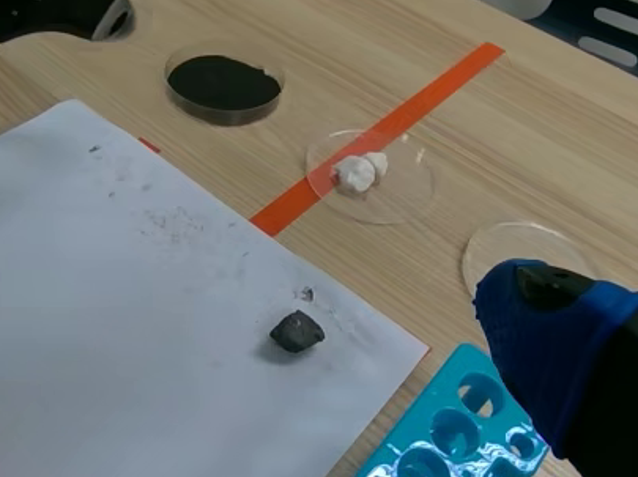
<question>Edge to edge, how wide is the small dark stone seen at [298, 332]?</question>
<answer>2.0 centimeters</answer>
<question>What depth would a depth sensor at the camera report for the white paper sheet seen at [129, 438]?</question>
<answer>29.1 centimeters</answer>
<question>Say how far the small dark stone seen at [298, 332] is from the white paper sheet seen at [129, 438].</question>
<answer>9.7 centimeters</answer>
